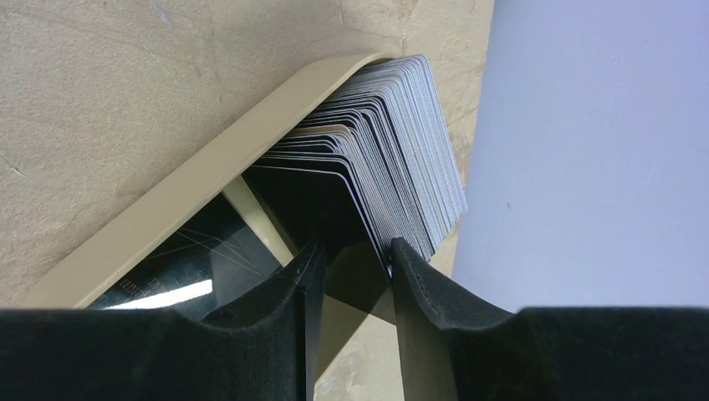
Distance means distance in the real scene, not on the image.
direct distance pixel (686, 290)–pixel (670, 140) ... 9 centimeters
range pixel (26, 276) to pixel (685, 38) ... 35 centimeters
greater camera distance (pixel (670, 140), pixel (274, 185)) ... Pixel (670, 140)
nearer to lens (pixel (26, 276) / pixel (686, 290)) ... Pixel (26, 276)
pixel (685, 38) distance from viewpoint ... 22 centimeters
